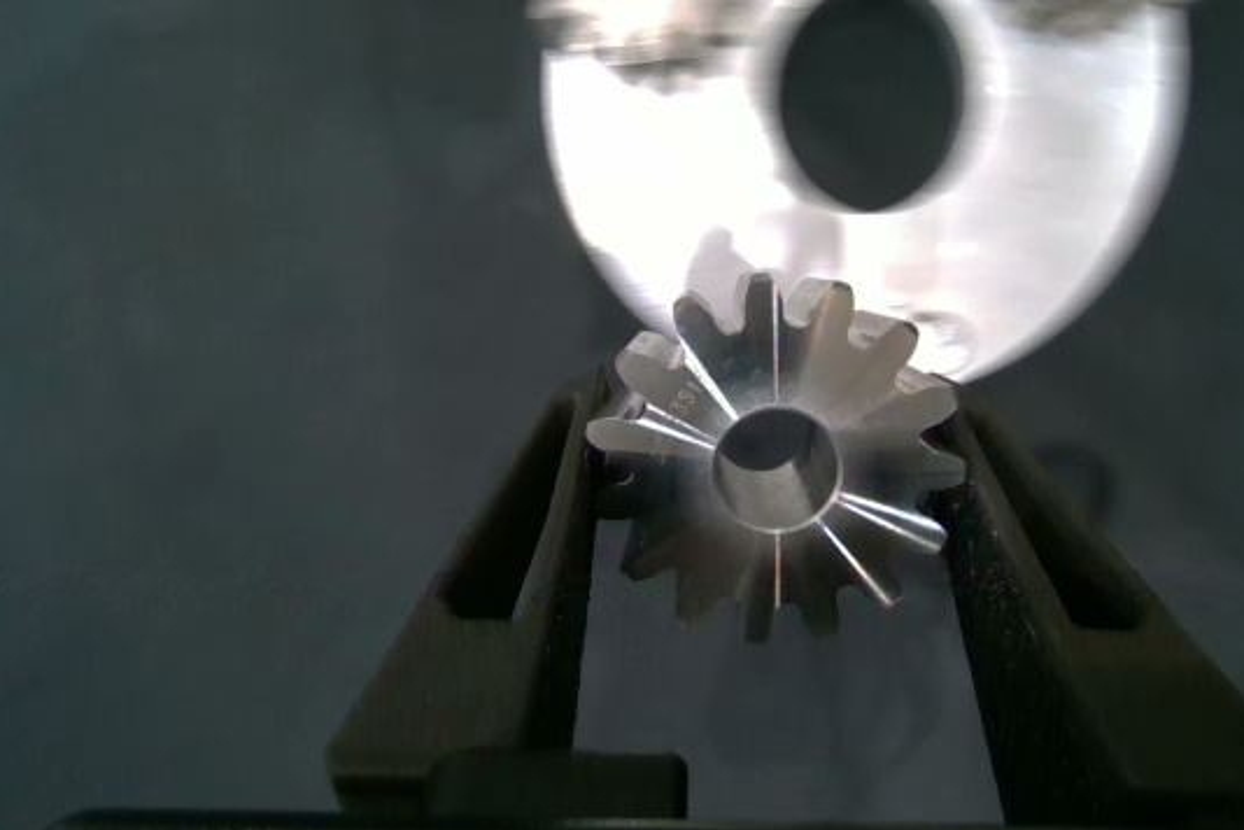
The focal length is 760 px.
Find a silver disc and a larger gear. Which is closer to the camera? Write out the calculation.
Silver disc: at (995, 252), depth ≈ 17.7 cm
Larger gear: at (732, 488), depth ≈ 10.2 cm
Depths: 10.2 < 17.7
Closer: larger gear
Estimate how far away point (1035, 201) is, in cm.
17.5
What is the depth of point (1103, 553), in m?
0.085
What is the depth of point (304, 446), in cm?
18.8
